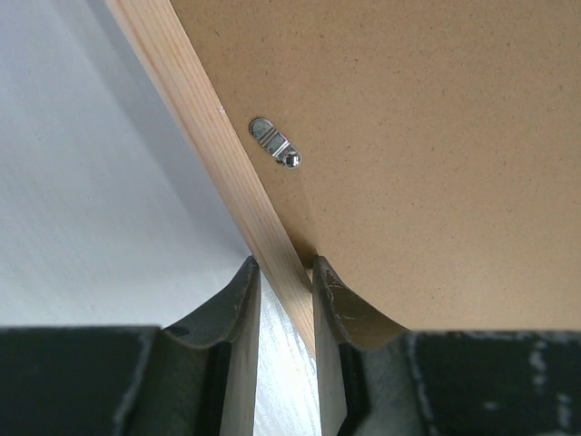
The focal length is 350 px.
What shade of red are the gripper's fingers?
The gripper's fingers aren't red; they are black.
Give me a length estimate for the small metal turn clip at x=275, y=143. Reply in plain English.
A ruler laid along the small metal turn clip at x=275, y=143 would read about 0.025 meters.
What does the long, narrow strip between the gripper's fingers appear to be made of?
It appears to be made of light-coloured wood.
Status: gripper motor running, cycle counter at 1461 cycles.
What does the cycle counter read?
The cycle counter reads 1461 cycles.
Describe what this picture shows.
A dark two-fingered gripper is positioned around the pale edge of a flat brown panel with a small shiny metal piece on it, over a light grey-white surface.
